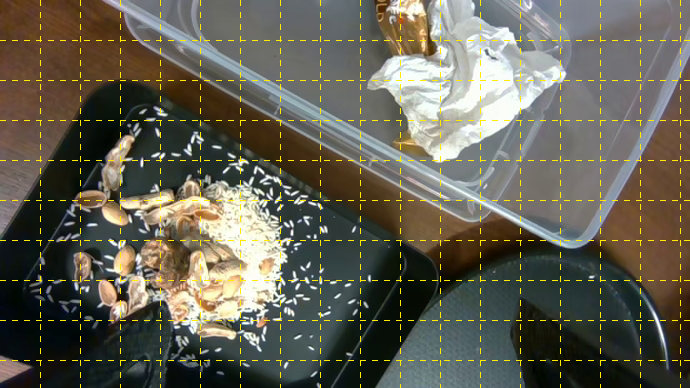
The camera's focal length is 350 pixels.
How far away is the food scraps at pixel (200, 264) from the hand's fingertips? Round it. 8 inches, roughly.
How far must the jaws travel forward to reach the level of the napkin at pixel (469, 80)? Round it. About 7 inches, forward only.
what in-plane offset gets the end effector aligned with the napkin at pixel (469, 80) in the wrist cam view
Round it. I'd say 3 inches to the right and 1 inch up.
